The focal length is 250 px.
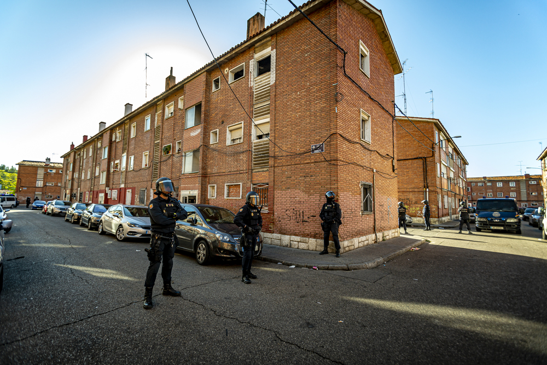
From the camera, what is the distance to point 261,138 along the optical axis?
1128 centimetres

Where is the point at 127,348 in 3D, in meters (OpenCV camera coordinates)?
(-1.50, 1.70, 2.54)

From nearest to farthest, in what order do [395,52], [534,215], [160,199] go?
[160,199], [395,52], [534,215]

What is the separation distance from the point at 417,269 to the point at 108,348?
658 centimetres

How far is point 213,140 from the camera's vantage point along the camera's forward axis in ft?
45.2

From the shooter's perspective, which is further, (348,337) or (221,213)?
(221,213)

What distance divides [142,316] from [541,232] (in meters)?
22.7

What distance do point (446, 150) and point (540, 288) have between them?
92.4 feet

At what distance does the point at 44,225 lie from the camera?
563 inches

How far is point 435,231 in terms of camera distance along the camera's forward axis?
52.1ft

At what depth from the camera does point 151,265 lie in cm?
376

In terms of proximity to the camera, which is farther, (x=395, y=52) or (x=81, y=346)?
(x=395, y=52)

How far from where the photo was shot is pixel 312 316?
3.42 metres

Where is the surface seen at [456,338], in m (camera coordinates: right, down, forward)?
(2.14, 1.82, 2.89)

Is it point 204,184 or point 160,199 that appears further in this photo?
point 204,184

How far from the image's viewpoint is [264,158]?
35.1 ft

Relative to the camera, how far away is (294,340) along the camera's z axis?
9.12 feet

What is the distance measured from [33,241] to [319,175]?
10337mm

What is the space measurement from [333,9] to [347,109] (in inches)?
141

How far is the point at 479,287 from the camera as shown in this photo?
483 centimetres

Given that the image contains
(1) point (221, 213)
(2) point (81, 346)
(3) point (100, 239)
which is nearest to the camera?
(2) point (81, 346)

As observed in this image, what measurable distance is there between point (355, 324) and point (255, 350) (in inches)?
55.5

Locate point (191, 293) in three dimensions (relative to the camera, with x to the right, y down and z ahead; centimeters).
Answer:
(-138, 188, 419)
